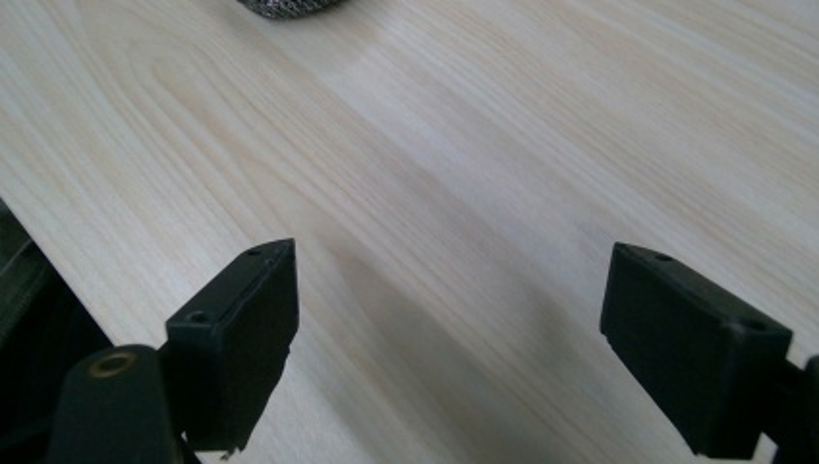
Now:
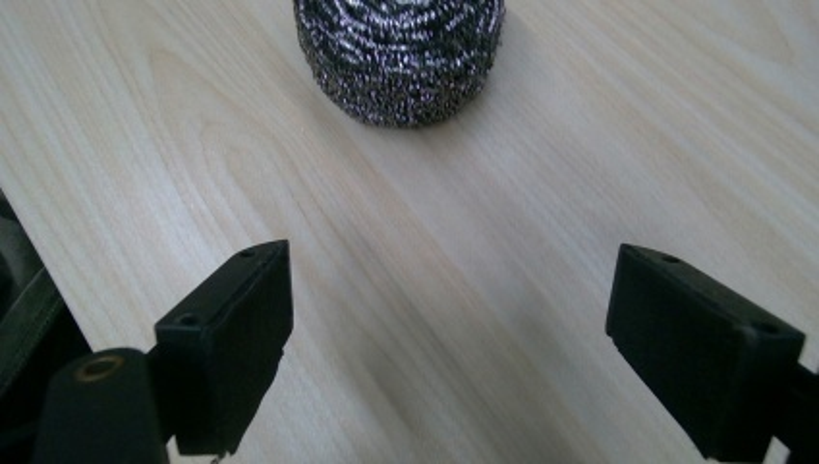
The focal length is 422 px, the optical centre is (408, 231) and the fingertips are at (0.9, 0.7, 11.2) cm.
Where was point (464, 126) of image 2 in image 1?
[360, 8]
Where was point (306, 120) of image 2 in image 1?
[220, 26]
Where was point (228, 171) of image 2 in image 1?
[156, 78]
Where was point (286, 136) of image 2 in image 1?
[204, 41]
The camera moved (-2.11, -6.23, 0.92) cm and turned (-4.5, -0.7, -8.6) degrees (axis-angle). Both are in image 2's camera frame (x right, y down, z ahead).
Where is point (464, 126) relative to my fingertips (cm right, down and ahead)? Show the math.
In image 1: (360, 8)
Lens distortion: small
Without the rotation = (360, 8) rotated by (4.5, 0.7, 8.6) degrees = (401, -41)
Shift in y = -41 - 126 = -167 px
Pixels from centre = -41 - 231 = -272 px
Depth = (focal length · move down - pixels from centre · move ahead) / shift = (422 · (-6.23) - (-272) · 0.92) / (-167) = (-2629.06 - (-250.24)) / (-167) = -2378.82 / (-167) = 14.2 cm
Right of the camera = (x - centre x) · depth / focal length = (464 - 408) · 14.2 / 422 = 1.9 cm
Down from the camera = (y - centre y) · depth / focal length = (126 - 231) · 14.2 / 422 = -3.5 cm
Offset = (right, down, depth) - fingertips = (1.9, -3.5, 14.2) - (0.9, 0.7, 11.2) = (1.0, -4.2, 3.0) cm
Between the fingers? no
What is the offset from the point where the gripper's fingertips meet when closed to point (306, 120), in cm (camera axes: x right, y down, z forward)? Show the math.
In image 1: (220, 26)
Lens distortion: small
Without the rotation = (220, 26) rotated by (4.5, 0.7, 8.6) degrees = (254, -42)
Shift in y = -42 - 120 = -162 px
Pixels from centre = -42 - 231 = -273 px
Depth = (focal length · move down - pixels from centre · move ahead) / shift = (422 · (-6.23) - (-273) · 0.92) / (-162) = (-2629.06 - (-251.16)) / (-162) = -2377.9 / (-162) = 14.7 cm
Right of the camera = (x - centre x) · depth / focal length = (306 - 408) · 14.7 / 422 = -3.6 cm
Down from the camera = (y - centre y) · depth / focal length = (120 - 231) · 14.7 / 422 = -3.9 cm
Offset = (right, down, depth) - fingertips = (-3.6, -3.9, 14.7) - (0.9, 0.7, 11.2) = (-4.5, -4.6, 3.5) cm
Between the fingers? no
